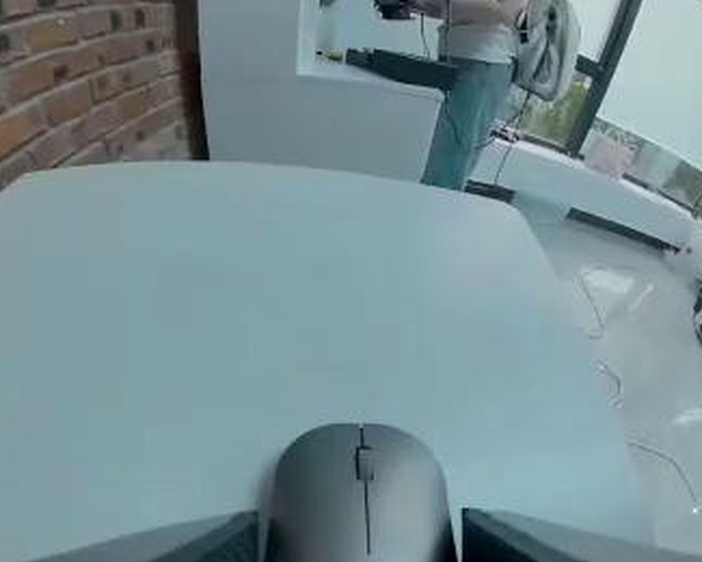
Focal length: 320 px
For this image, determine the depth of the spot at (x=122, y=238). approximately 22.6 centimetres
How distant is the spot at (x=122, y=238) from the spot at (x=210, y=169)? approximately 12.5 centimetres
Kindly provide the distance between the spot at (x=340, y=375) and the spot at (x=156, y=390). approximately 9.0 centimetres
